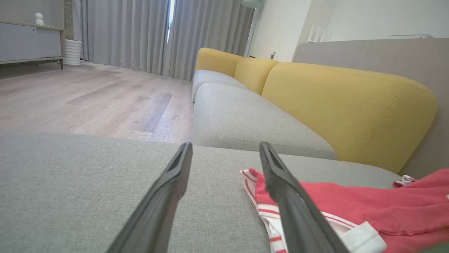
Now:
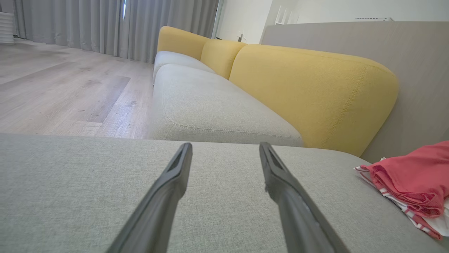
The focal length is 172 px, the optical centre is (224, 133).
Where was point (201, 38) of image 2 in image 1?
[235, 57]
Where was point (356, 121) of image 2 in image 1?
[391, 137]
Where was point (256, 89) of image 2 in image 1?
[289, 105]
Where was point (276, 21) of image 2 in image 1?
[309, 39]
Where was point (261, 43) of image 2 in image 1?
[294, 60]
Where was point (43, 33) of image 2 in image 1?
[102, 56]
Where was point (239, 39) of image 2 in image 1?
[271, 57]
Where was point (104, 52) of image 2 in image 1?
[150, 72]
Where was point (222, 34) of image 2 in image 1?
[255, 52]
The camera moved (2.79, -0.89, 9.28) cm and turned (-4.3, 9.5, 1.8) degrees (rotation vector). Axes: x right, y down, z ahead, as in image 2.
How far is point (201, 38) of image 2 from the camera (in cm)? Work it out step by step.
Match in image 1: (235, 57)
Lens distortion: small
Without the rotation = (235, 57) rotated by (4.3, -9.5, -1.8) degrees = (204, 41)
Shift in x = 204 - 201 = 3 px, too small to triangulate
Estimated depth ~ 243.1 cm
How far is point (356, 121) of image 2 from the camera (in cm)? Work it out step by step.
Match in image 1: (391, 137)
Lens distortion: too large to triangulate
Estimated depth ~ 62.9 cm
